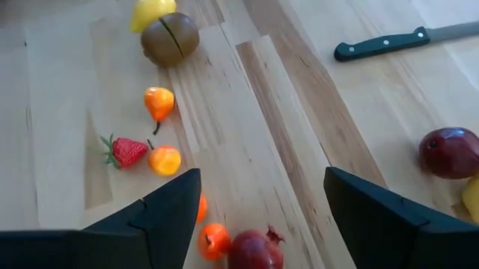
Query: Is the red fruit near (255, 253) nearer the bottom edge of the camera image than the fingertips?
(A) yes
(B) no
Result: (A)
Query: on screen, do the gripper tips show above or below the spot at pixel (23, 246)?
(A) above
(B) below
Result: (A)
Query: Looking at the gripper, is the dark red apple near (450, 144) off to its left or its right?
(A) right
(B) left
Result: (A)
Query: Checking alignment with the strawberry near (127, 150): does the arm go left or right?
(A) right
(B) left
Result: (B)
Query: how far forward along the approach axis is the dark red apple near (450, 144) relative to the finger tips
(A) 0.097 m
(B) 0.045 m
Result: (A)
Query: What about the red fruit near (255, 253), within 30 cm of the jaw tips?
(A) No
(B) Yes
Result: (B)
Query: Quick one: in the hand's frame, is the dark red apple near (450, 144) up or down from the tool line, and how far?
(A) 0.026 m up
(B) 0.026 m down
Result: (B)
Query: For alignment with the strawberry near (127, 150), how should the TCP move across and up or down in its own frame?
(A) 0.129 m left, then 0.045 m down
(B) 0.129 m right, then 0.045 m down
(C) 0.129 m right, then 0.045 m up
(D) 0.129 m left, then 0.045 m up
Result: (A)
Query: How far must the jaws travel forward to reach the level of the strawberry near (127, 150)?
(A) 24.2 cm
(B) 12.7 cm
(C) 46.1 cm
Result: (B)
